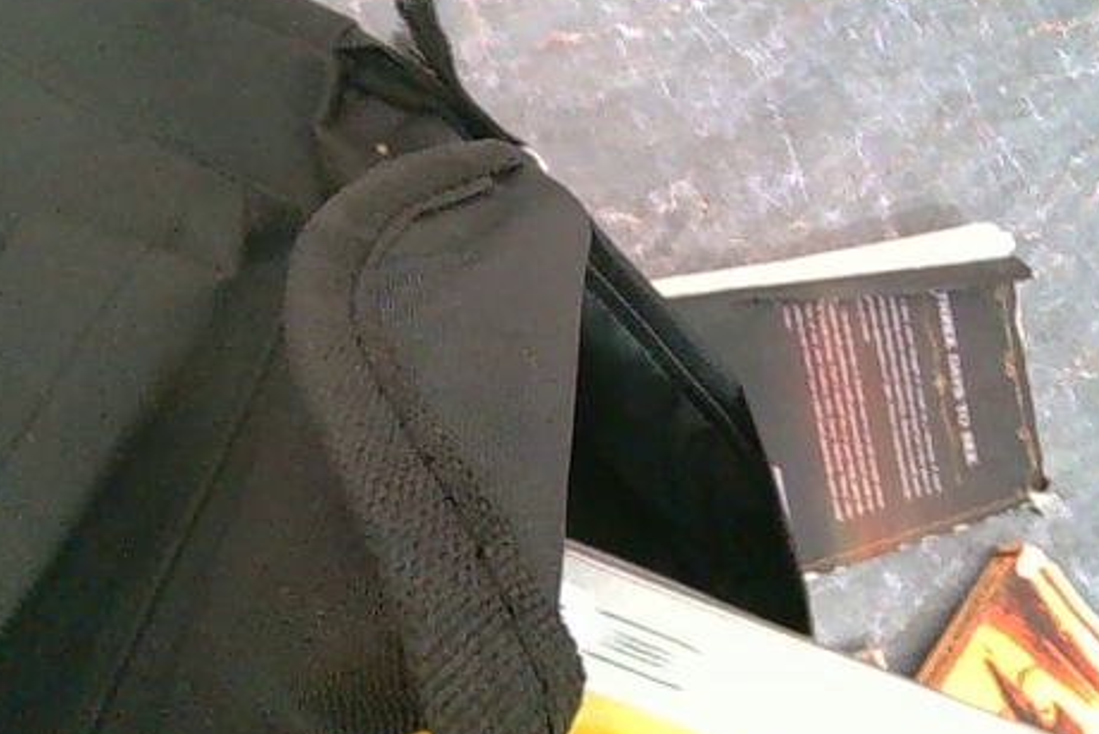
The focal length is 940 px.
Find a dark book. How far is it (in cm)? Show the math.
Pixel: (901, 410)
Endpoints: (837, 251), (890, 550)
Size in the image = sqrt((890 - 837)^2 + (550 - 251)^2) = 304 px
Actual size ≈ 14.3 cm
Distance = focal length * actual size / size in the image = 940 * 14.3 / 304 = 44.2 cm
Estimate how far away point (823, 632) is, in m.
0.431
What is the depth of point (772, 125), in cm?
46.1
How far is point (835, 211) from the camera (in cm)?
46.7
